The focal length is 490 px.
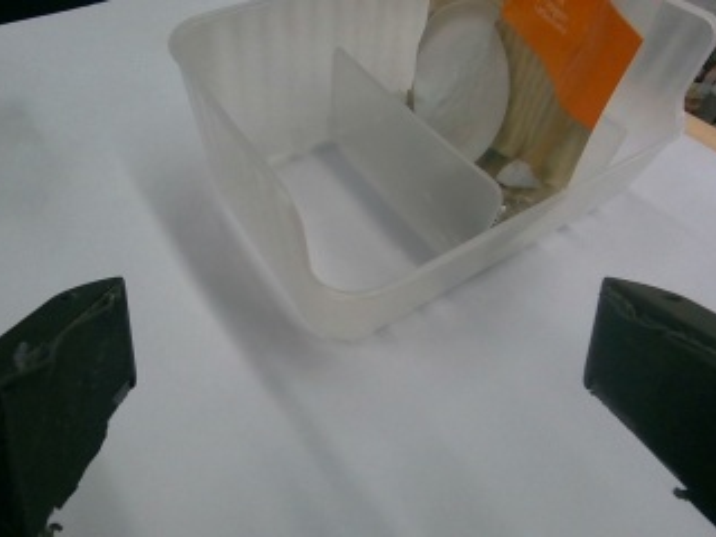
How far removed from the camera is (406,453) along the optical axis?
0.649 ft

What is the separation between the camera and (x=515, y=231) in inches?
8.81

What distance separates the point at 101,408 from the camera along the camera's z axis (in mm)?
74

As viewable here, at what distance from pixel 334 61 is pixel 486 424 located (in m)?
0.20

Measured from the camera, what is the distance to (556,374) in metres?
0.23

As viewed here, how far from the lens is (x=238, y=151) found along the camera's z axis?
17.4 centimetres

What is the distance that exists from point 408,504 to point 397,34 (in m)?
0.24

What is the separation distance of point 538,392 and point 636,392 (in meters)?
0.15

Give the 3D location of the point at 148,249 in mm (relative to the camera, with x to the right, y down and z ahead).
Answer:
(-110, -10, 245)

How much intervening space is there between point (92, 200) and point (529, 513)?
0.26 meters

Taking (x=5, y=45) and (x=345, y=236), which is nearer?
(x=345, y=236)

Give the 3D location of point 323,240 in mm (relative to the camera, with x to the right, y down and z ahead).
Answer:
(-19, -15, 258)

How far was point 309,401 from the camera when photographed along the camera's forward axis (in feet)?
0.68

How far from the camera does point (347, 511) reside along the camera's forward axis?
0.18m

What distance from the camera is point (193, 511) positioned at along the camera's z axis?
176 millimetres

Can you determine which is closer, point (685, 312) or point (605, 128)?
point (685, 312)

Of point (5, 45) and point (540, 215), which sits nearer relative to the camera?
point (540, 215)

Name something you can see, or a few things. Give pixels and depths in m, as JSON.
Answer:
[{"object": "translucent plastic bin", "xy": [370, 211], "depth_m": 0.273}, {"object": "orange-labelled bag", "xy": [535, 68], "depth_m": 0.201}]
